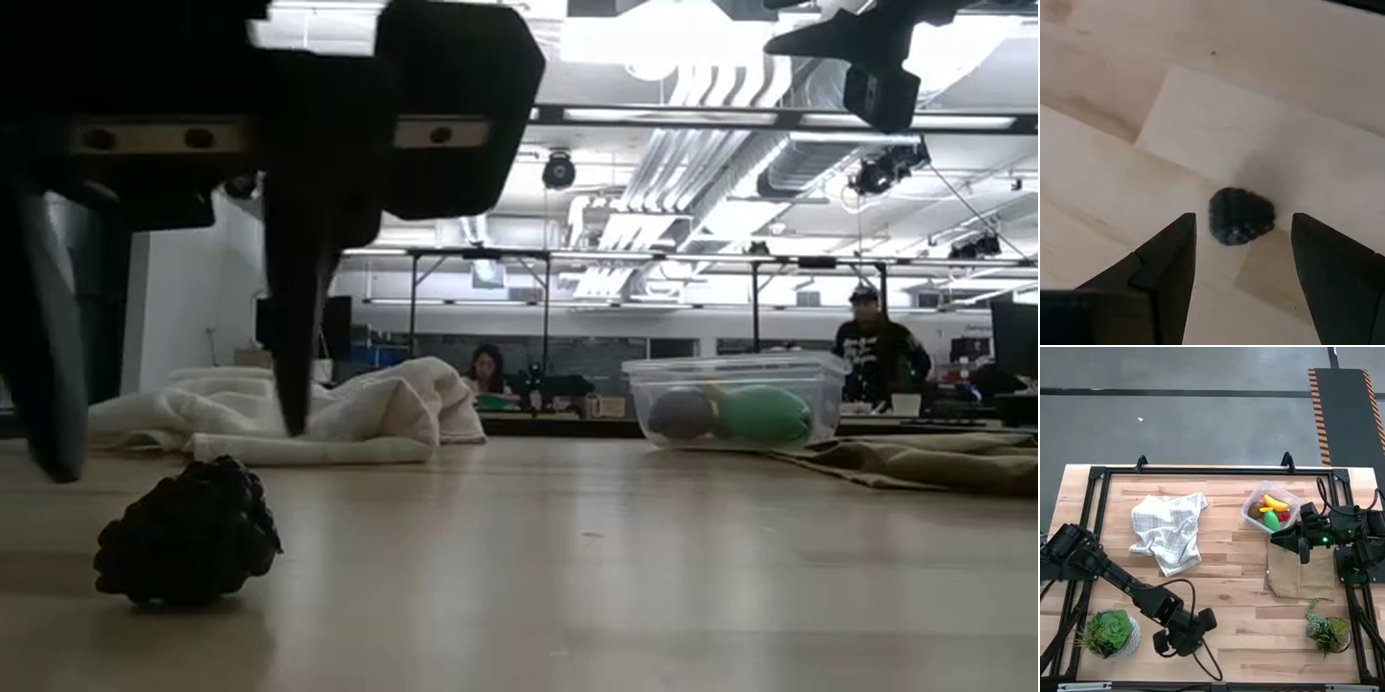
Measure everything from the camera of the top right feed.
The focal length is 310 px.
What lateral offset do the fingertips have to make up to be aligned with the dark berry at [1240, 215]?
0.3 centimeters to the left
If we only count the gripper's forward direction, how far is the dark berry at [1240, 215] from the fingertips?
about 0.7 centimeters
